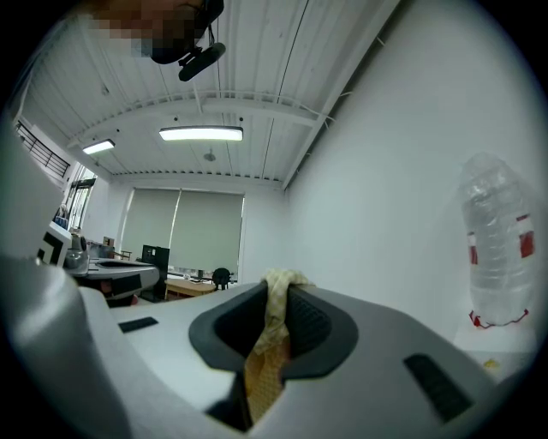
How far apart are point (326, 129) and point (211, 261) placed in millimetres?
3628

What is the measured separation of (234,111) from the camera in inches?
53.14

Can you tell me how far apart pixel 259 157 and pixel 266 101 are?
4.063 ft

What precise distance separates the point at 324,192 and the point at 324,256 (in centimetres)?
83.0

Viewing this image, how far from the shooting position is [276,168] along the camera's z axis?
9.679 feet

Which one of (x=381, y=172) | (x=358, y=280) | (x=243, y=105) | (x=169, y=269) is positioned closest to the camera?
(x=381, y=172)

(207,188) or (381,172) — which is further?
(207,188)

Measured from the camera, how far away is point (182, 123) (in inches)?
62.52

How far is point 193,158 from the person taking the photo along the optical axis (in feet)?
8.174

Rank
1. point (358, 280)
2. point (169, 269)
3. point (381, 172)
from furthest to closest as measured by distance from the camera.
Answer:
point (169, 269)
point (358, 280)
point (381, 172)

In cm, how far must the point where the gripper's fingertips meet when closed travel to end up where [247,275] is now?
315.8

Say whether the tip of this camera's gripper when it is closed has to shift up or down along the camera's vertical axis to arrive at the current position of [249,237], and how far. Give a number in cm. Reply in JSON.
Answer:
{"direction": "down", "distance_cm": 41.9}

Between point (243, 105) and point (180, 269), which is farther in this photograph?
point (180, 269)

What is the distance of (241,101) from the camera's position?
133.4 centimetres

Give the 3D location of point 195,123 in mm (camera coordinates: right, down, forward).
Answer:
(-1326, -1564, 1644)

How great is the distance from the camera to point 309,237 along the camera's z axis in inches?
77.40

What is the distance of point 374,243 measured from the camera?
0.822 metres

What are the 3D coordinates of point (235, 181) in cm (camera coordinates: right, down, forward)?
(-107.9, -100.5, 331.2)

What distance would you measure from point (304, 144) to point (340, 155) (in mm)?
799

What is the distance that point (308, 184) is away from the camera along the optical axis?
2183 millimetres

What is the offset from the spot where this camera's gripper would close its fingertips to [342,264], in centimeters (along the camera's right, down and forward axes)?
(66.2, 39.6, 104.3)

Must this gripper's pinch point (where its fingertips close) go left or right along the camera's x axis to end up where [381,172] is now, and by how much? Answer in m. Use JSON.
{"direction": "right", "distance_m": 0.800}

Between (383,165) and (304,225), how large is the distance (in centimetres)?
157.4

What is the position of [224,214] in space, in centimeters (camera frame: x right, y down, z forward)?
(-137.0, -10.7, 331.0)

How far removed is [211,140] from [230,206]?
175.0 cm

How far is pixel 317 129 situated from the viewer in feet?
5.138
